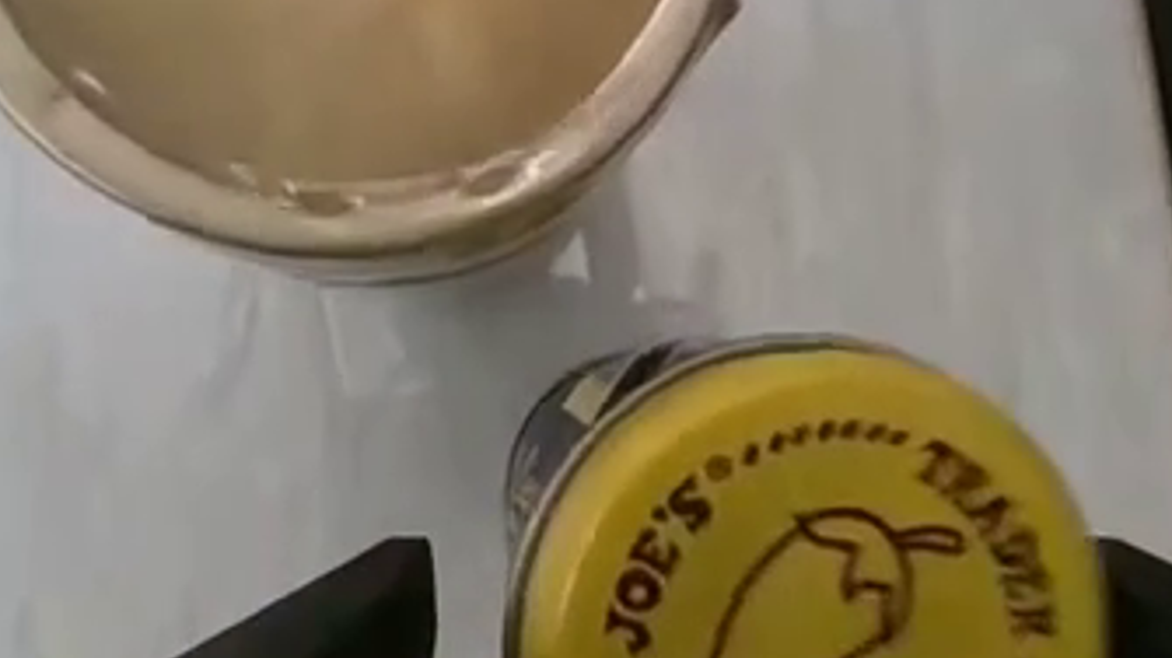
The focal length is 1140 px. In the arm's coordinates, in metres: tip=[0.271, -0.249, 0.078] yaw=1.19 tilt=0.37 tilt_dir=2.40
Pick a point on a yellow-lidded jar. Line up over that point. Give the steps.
Yellow-lidded jar: at (802, 635)
Spot straight below the gripper: (763, 596)
Error right in the picture ≈ -0.004 m
Error up in the picture ≈ 0.001 m
Picture right, in the arm's axes = (cos(yaw), sin(yaw)) = (cos(1.19), sin(1.19)) = (0.372, 0.928)
Picture up, in the arm's axes = (-sin(yaw), cos(yaw)) = (-0.928, 0.372)
Move = error right × picture right + error up × picture up = -0.004 × (0.372, 0.928) + 0.001 × (-0.928, 0.372) = (-0.002, -0.003) m
New position = tip + move = (0.271, -0.249) + (-0.002, -0.003) = (0.269, -0.252) m
Length of the move = √((-0.002)² + (-0.003)²) = 0.004 m
Lined up before the move (within 0.02 m)? 0.004 < 0.02, so yes
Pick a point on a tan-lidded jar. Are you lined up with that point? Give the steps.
Tan-lidded jar: at (330, 5)
Spot straight below the gripper: (763, 596)
Error right in the picture ≈ -0.037 m
Error up in the picture ≈ 0.048 m
Picture right, in the arm's axes = (cos(yaw), sin(yaw)) = (cos(1.19), sin(1.19)) = (0.372, 0.928)
Picture up, in the arm's axes = (-sin(yaw), cos(yaw)) = (-0.928, 0.372)
Move = error right × picture right + error up × picture up = -0.037 × (0.372, 0.928) + 0.048 × (-0.928, 0.372) = (-0.058, -0.016) m
New position = tip + move = (0.271, -0.249) + (-0.058, -0.016) = (0.213, -0.265) m
Length of the move = √((-0.058)² + (-0.016)²) = 0.060 m
Lined up (within 0.02 m)? 0.060 ≥ 0.02, so no
